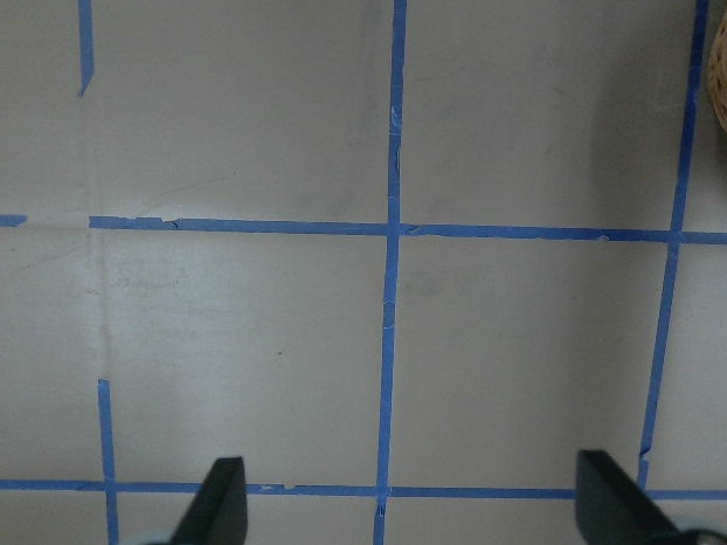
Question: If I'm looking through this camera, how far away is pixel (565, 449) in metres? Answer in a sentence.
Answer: From the lens, pixel (565, 449) is about 0.485 m away.

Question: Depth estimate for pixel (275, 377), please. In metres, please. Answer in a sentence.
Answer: Seen from the camera, pixel (275, 377) lies at a depth of 0.470 m.

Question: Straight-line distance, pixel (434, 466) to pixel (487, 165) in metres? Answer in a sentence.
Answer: In the real scene, pixel (434, 466) and pixel (487, 165) are separated by 0.267 m, point to point.

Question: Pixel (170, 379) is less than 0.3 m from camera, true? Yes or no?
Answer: no

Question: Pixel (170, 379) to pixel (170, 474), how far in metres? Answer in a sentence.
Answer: The distance from pixel (170, 379) to pixel (170, 474) is 0.090 m.

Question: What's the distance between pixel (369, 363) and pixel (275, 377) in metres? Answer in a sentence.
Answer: From pixel (369, 363) to pixel (275, 377) it is 0.083 m.

